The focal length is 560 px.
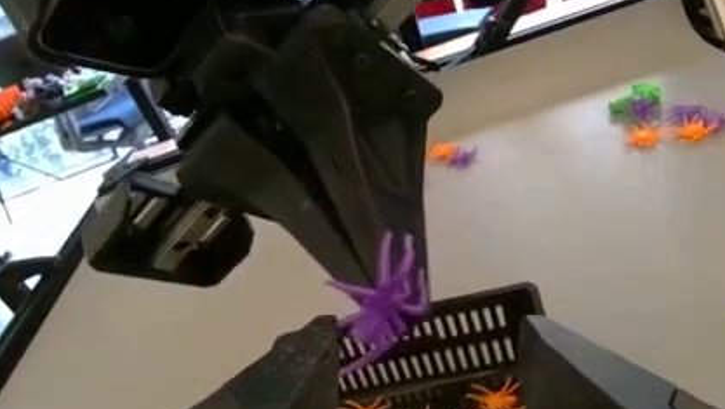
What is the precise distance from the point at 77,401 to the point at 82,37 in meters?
0.383

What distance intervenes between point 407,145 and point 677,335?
9.48 inches

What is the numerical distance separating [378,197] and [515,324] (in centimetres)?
18.4

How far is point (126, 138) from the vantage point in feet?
9.910

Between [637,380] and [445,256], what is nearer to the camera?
[637,380]

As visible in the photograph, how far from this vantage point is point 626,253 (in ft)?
1.224

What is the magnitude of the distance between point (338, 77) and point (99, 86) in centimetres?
206.5

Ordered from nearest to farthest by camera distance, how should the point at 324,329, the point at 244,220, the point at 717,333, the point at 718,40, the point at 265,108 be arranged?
the point at 324,329
the point at 265,108
the point at 244,220
the point at 717,333
the point at 718,40

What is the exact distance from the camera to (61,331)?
526mm

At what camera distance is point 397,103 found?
0.161m

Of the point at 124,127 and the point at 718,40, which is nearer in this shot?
the point at 718,40

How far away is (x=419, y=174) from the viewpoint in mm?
159

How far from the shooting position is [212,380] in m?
0.403

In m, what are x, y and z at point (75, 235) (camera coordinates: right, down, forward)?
(-0.341, 0.038, 0.667)

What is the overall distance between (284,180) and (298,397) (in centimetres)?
10.1

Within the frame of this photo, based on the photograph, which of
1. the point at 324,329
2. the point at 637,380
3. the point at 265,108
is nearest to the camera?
the point at 637,380

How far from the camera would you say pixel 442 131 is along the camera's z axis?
603 millimetres

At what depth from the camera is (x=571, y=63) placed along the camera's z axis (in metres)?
0.628

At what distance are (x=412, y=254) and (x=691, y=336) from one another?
24.1 cm

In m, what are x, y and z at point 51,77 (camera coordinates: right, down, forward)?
(-1.165, -0.472, 2.142)

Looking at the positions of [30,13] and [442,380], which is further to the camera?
[442,380]

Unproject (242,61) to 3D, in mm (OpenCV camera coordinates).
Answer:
(-34, -40, 162)

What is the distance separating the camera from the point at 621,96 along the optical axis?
21.25 inches
